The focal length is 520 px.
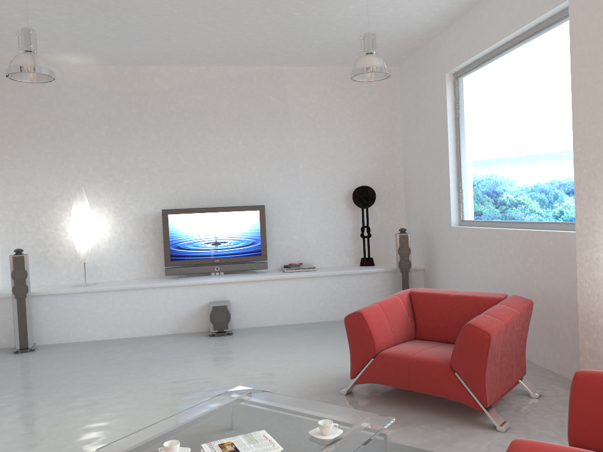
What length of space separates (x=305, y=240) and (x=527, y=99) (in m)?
3.57

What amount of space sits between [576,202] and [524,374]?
4.38ft

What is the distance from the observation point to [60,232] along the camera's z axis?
6.86 meters

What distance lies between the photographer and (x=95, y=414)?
396cm

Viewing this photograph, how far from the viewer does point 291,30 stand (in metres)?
5.87

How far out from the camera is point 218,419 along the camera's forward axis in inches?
118

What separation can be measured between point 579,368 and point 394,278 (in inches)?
122

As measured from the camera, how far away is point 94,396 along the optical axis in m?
4.36

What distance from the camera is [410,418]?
3.61 m

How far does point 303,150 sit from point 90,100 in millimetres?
2911

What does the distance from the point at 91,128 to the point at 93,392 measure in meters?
3.79

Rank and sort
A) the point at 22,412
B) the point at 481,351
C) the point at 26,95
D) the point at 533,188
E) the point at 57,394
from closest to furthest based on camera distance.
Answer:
the point at 481,351 < the point at 22,412 < the point at 57,394 < the point at 533,188 < the point at 26,95

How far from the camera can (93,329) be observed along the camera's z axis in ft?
20.9

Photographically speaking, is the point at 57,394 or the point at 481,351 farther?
the point at 57,394

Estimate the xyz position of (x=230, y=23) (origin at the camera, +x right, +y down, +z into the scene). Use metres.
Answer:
(-0.76, -2.16, 5.57)

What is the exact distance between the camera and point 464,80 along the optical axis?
19.6ft

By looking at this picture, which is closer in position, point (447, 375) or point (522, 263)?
point (447, 375)

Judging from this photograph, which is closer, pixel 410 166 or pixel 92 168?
pixel 92 168

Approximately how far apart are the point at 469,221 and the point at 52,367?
15.6 ft

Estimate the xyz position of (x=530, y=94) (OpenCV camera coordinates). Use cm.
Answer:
(209, -120, 477)

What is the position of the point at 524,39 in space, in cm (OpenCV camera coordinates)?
(205, -171, 479)

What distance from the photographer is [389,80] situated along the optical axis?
758 centimetres

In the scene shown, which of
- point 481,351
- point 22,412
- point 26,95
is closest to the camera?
point 481,351
